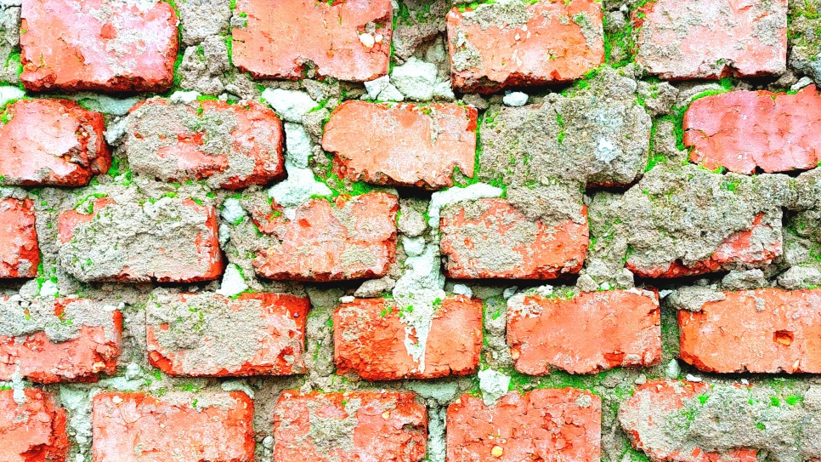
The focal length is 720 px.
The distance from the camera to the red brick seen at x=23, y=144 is 22 inches.
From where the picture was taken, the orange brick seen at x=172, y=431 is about 21 inches away.
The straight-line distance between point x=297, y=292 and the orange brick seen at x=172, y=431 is 6 inches.
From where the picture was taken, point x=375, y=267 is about 21 inches away.
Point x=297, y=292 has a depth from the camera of 22 inches.
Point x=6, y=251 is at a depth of 22 inches.
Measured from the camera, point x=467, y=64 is 22 inches away.
